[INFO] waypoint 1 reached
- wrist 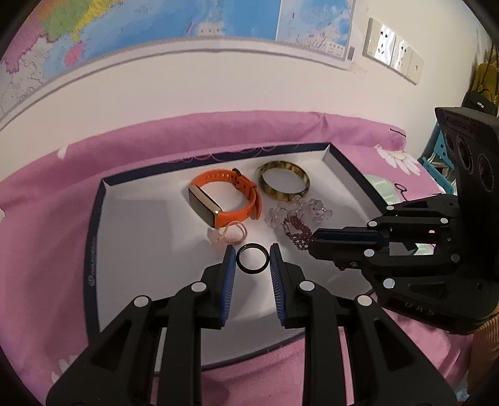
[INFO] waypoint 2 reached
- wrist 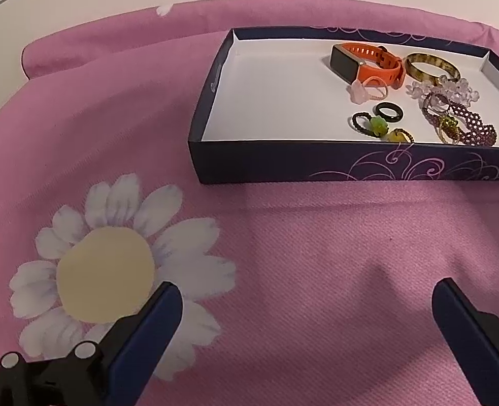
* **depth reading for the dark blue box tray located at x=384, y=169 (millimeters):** 167
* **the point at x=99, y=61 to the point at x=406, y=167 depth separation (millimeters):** 167
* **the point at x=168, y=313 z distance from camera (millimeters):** 104
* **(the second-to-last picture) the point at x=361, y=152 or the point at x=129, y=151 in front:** point at x=129, y=151
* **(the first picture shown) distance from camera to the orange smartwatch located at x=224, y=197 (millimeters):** 196
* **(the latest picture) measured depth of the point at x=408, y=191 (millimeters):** 169
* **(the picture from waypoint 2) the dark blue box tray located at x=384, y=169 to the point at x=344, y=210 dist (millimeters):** 35
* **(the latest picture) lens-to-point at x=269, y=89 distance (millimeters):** 245
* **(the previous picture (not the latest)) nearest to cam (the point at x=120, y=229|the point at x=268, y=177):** point at x=120, y=229
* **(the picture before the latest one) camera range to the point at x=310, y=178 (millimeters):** 235
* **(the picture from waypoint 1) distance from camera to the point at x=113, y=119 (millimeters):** 200
